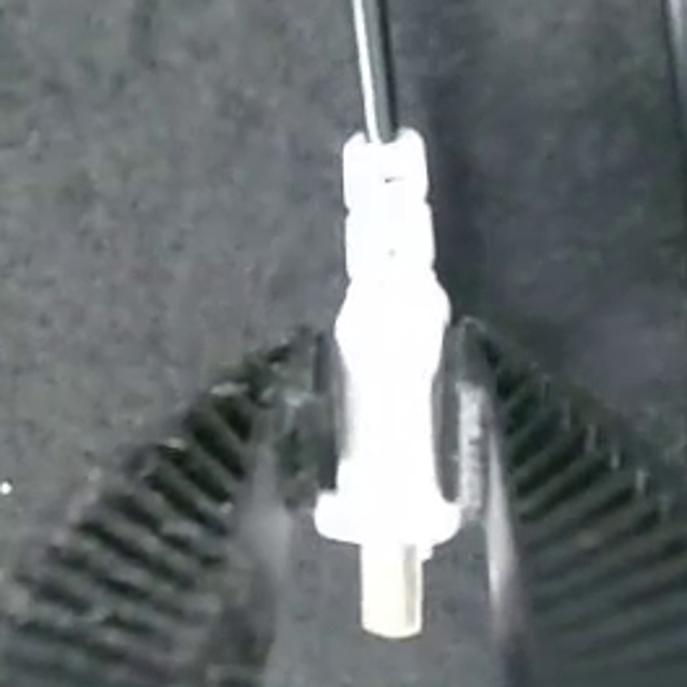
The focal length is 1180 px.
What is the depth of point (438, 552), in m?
0.152
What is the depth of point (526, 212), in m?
0.128
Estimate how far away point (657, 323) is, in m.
0.134
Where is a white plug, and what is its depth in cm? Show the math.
Location: (386, 506)
Endpoints: (387, 144), (387, 636)
Size in pixels = 636 − 144 = 492 px
True size ≈ 5.3 cm
Depth = focal length × true size / size in pixels = 1180 × 5.3 / 492 = 12.7 cm
